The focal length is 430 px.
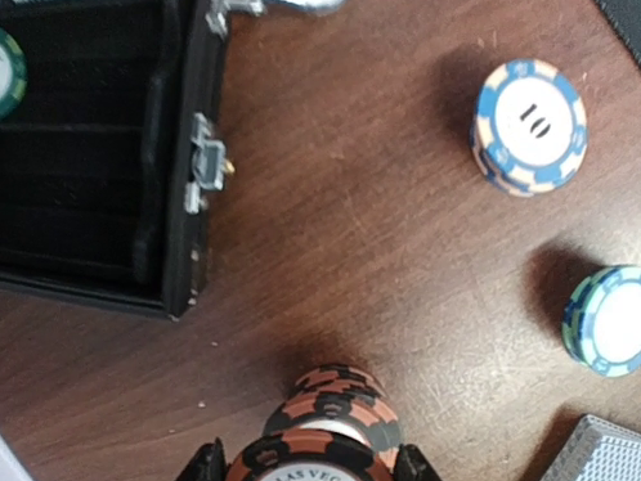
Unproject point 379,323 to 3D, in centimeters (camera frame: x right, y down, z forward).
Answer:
(2.1, 2.9, 14.9)

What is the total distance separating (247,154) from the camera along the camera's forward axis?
144 millimetres

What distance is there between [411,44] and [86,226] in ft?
0.429

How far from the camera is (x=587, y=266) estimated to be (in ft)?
0.481

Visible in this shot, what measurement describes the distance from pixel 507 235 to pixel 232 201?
9.8cm

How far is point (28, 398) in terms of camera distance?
0.154 meters

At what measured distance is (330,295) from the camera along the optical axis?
5.84 inches

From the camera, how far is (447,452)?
15.4cm

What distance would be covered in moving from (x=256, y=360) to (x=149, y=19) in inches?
5.00

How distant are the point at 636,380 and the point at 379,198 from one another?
143 mm

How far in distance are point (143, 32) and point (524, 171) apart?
13.5 cm

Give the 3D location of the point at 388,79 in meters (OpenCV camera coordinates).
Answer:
(0.023, -0.055, 0.141)

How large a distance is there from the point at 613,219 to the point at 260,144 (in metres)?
0.138

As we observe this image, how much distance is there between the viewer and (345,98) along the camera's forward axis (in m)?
0.142

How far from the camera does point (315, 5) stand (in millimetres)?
124

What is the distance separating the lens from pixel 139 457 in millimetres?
156

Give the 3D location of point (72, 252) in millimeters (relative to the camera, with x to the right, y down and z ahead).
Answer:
(-87, 4, 135)

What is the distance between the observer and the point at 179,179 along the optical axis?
0.111 m

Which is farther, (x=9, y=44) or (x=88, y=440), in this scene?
(x=88, y=440)

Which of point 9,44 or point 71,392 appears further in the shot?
point 71,392
